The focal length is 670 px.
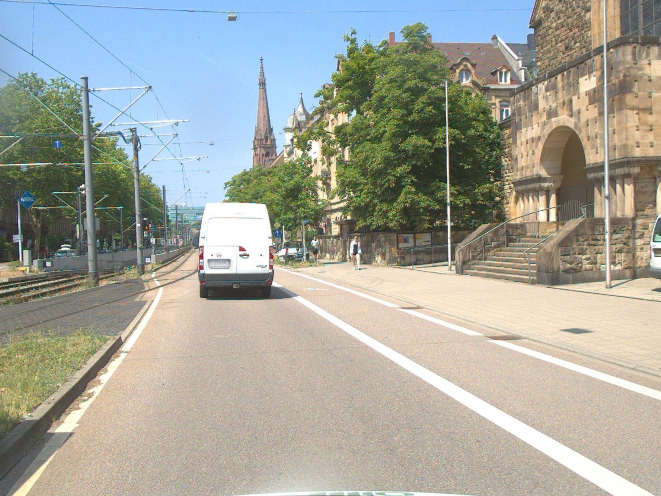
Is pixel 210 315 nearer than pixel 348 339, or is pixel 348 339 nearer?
pixel 348 339

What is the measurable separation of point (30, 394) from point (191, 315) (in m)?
7.82

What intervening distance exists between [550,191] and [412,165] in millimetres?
10274

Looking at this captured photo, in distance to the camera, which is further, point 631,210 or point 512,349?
point 631,210

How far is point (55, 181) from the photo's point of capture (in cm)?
7400

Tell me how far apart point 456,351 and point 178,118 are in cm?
1852

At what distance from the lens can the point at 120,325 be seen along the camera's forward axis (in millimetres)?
11965

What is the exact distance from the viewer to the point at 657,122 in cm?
1992

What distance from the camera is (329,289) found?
65.5 feet

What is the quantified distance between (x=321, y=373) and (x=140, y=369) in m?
2.20

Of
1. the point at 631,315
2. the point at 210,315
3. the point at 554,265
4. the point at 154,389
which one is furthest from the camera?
the point at 554,265

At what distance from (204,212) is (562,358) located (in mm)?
10915

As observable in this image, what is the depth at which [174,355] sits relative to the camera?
29.8 ft

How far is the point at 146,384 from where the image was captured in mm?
7299

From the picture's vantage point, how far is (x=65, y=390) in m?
6.36

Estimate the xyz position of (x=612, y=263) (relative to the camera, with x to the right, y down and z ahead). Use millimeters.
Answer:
(8289, 447, 19698)

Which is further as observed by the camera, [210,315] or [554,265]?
[554,265]

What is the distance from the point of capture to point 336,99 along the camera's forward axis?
3899cm

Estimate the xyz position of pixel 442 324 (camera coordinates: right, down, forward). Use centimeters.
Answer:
(206, 134, 1231)

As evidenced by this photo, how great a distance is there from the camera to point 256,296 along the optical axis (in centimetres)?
1774

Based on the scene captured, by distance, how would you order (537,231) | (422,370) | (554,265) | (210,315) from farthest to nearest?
(537,231) → (554,265) → (210,315) → (422,370)

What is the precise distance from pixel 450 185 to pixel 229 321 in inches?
867

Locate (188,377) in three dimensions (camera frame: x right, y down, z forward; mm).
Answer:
(-1598, 1391, 7504)
